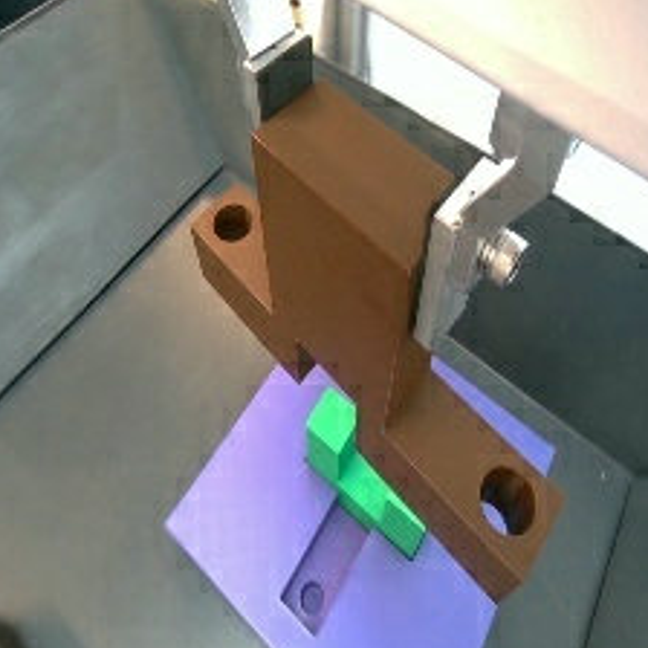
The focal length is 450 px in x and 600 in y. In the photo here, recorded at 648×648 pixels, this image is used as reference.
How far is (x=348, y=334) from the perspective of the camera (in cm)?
14.9

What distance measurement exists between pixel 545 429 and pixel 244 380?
30.4cm

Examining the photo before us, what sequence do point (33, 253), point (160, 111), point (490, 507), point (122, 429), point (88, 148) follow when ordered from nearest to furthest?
point (490, 507) < point (122, 429) < point (33, 253) < point (88, 148) < point (160, 111)

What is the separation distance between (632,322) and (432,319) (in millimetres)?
333

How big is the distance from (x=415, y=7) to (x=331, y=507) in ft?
1.051

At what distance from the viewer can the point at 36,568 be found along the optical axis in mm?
384

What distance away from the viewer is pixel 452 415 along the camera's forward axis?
0.564 feet

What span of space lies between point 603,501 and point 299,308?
381mm

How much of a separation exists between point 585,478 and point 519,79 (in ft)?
1.421

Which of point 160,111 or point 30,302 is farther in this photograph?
point 160,111

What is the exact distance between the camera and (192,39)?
52.5cm

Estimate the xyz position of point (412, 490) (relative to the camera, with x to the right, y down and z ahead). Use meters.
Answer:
(0.034, 0.048, 0.173)

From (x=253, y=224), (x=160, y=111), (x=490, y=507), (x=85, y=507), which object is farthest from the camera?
(x=160, y=111)

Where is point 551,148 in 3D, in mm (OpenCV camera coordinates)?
(45, -26, 88)

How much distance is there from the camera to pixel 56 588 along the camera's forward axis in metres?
0.377

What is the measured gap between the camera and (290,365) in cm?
20.6

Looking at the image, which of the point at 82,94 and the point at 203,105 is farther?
the point at 203,105

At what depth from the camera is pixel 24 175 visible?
0.463m

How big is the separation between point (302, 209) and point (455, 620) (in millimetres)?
281

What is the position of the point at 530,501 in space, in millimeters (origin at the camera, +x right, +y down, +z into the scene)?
(74, 47, 157)

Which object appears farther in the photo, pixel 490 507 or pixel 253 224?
pixel 490 507

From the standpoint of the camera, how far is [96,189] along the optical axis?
1.648 ft

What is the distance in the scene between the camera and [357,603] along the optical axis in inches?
12.76
